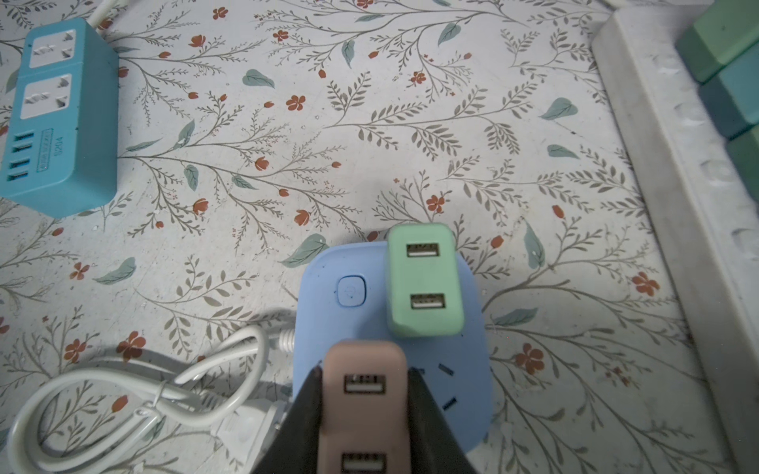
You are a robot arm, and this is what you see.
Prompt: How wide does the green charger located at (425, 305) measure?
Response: 2.7 cm

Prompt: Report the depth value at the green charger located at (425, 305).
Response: 9.6 cm

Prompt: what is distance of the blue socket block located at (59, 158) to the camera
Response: 17.9 cm

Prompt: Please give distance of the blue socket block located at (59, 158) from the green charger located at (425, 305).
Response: 25.2 cm

